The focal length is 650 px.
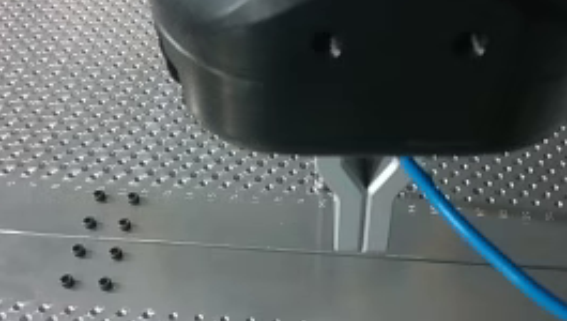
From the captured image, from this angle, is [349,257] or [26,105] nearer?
[349,257]

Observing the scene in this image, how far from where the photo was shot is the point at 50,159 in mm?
619

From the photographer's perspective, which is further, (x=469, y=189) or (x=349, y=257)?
(x=469, y=189)

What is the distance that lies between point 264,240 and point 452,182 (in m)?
0.18

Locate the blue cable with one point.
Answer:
[495,260]

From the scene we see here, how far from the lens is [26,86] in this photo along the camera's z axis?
69.2cm

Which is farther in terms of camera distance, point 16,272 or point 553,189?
point 553,189

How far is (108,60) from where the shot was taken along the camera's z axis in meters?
0.72

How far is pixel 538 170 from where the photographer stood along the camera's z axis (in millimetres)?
600

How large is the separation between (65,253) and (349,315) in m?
0.24

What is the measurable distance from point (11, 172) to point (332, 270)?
0.31m

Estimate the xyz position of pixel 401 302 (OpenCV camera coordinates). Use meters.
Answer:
(0.093, 0.112, 0.503)

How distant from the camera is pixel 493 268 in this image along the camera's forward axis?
0.53 metres

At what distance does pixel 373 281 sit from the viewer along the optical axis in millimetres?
518

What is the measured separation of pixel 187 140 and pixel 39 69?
0.20 metres

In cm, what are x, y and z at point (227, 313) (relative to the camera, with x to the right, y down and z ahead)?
(-4.3, 11.9, 49.9)

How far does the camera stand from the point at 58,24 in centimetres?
76.8

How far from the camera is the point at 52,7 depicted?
31.11 inches
